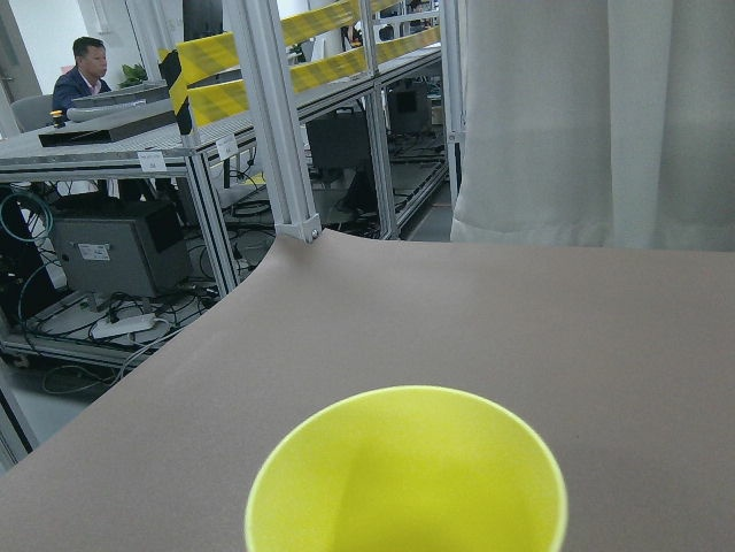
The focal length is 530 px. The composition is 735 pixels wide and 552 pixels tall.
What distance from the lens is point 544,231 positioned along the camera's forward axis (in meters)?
1.079

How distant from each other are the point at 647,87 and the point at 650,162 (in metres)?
0.120

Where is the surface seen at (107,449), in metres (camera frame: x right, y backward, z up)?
(-0.150, -0.308, -0.099)

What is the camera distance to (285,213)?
50.8 cm

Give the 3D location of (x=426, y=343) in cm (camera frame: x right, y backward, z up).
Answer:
(4.0, -35.8, -4.4)

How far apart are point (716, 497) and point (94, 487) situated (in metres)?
0.297

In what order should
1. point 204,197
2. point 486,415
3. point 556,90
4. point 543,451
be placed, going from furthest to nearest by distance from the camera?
point 204,197
point 556,90
point 486,415
point 543,451

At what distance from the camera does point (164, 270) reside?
2.073 metres

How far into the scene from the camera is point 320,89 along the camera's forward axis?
6.449ft

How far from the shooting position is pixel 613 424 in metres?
0.268

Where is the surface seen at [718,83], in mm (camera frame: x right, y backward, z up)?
(574, -867, 318)

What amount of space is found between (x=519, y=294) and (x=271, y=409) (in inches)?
7.84

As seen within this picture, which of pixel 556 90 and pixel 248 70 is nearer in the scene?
pixel 248 70

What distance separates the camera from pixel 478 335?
14.07 inches

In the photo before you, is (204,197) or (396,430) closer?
(396,430)

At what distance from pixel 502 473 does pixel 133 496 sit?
0.667 ft

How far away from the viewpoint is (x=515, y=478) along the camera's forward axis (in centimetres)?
15.3

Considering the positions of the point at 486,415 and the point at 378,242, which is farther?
the point at 378,242

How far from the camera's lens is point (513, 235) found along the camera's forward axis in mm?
1084

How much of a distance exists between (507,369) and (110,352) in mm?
1895

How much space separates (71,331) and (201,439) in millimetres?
2093

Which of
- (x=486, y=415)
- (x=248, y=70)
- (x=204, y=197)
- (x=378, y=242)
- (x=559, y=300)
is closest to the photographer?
(x=486, y=415)

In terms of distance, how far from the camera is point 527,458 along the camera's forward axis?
0.481ft
